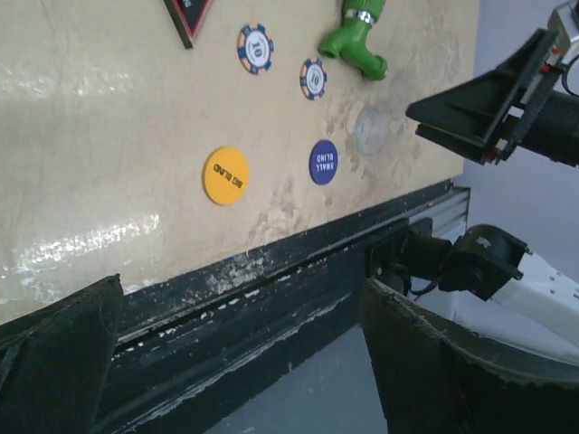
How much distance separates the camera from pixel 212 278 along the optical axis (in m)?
0.33

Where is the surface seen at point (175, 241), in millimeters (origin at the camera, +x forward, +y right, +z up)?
(295, -88, -19)

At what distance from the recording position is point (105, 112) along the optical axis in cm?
23.8

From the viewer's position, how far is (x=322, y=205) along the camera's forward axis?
1.428 ft

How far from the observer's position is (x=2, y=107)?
195 mm

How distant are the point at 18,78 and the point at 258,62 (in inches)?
7.20

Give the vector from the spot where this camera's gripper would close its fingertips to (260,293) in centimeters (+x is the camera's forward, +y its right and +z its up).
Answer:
(22.7, -1.0, -4.8)

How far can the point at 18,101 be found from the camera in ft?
0.66

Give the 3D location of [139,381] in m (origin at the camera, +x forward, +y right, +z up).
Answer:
(0.284, -0.113, -0.124)

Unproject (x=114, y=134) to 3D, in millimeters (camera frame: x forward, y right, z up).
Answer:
(244, -114, 54)

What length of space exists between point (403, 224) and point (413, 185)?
67 millimetres

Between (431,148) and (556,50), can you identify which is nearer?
(556,50)

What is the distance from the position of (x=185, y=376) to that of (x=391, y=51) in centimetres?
43.9

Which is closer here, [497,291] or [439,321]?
[439,321]

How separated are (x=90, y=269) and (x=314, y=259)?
25.1 centimetres

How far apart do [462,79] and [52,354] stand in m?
0.76

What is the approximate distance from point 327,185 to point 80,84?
0.901 feet

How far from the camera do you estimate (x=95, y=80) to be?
230 mm

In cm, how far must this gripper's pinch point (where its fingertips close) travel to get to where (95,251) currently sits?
14.9

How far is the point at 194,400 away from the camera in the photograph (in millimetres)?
325

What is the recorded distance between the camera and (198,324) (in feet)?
1.05

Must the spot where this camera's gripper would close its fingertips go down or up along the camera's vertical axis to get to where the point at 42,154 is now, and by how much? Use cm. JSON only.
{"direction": "up", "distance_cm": 6.2}

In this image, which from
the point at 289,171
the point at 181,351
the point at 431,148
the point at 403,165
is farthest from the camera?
the point at 431,148

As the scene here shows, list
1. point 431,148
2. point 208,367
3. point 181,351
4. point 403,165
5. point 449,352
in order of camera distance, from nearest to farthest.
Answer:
point 449,352 → point 181,351 → point 208,367 → point 403,165 → point 431,148

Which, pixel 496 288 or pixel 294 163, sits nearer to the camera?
pixel 294 163

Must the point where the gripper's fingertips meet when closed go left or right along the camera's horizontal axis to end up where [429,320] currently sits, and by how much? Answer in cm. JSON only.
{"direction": "right", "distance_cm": 5.4}

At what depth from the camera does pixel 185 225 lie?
29.9cm
